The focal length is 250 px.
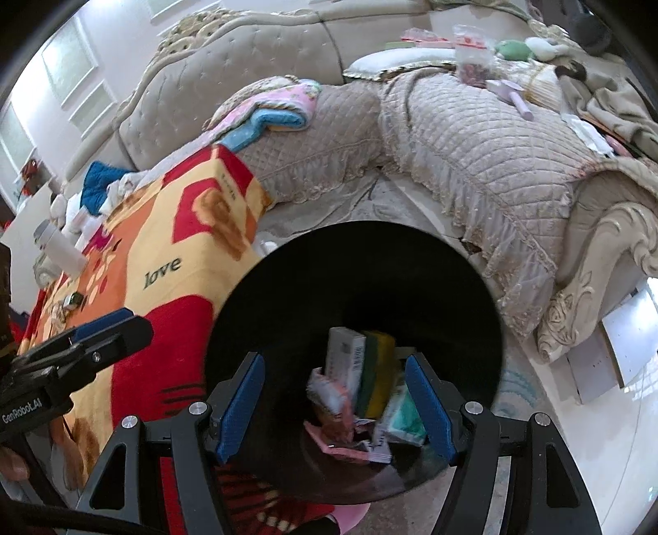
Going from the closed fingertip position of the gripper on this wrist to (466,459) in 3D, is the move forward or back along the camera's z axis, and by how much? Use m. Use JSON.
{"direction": "back", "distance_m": 0.077}

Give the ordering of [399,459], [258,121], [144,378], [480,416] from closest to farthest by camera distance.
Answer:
1. [480,416]
2. [144,378]
3. [399,459]
4. [258,121]

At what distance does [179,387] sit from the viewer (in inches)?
5.66

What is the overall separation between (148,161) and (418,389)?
1.874 metres

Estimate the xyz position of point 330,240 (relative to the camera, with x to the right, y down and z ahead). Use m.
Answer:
(-0.001, -0.043, 0.211)

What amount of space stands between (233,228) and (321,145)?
783 millimetres

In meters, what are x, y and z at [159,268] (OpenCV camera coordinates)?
(-0.181, -0.026, 0.224)

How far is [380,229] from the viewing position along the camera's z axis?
0.638 feet

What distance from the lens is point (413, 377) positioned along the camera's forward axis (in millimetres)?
104

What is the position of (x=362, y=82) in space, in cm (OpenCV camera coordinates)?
(16.1, -107.1, 96.0)

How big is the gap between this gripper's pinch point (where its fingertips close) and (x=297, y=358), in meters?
0.159

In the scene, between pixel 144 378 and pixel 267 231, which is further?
pixel 267 231

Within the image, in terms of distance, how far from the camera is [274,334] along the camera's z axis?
243 millimetres

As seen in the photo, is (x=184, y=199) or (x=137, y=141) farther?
(x=137, y=141)

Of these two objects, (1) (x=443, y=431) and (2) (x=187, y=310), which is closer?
(1) (x=443, y=431)

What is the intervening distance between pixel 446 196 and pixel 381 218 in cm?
26.0

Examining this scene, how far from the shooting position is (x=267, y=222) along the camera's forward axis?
3.371ft

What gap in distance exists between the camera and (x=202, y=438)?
0.063m

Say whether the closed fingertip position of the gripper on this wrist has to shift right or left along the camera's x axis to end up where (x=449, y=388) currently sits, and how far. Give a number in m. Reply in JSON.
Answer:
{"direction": "right", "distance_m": 0.044}

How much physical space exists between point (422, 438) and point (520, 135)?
23.50 inches

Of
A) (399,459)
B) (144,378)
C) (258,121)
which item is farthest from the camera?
(258,121)

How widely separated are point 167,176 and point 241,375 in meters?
0.551

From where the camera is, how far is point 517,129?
358 millimetres

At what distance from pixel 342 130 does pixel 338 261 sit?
89.7 cm

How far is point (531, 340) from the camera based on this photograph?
0.502 metres

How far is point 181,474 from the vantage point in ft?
0.147

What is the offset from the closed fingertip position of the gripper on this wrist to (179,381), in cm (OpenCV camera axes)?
(-10.7, 2.6, 1.7)
